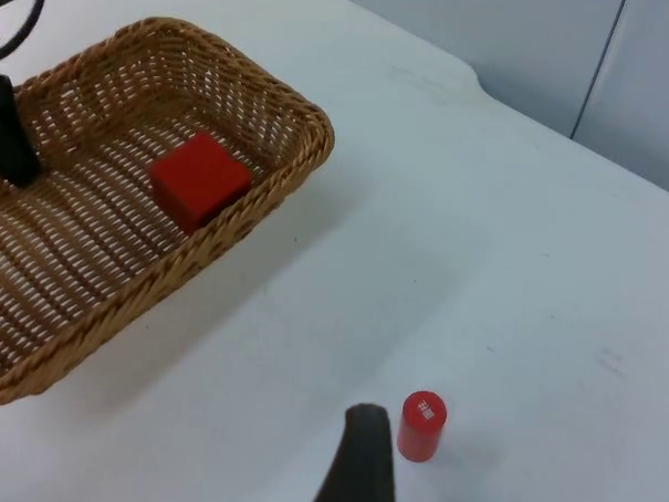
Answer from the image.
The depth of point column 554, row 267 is twenty-three inches.
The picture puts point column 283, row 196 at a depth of twenty inches.
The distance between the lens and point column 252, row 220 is twenty inches.
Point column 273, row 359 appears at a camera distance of twenty-one inches.
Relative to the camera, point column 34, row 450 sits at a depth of nineteen inches.
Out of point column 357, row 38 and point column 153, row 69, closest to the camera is point column 153, row 69.
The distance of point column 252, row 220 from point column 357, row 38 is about fifteen inches.
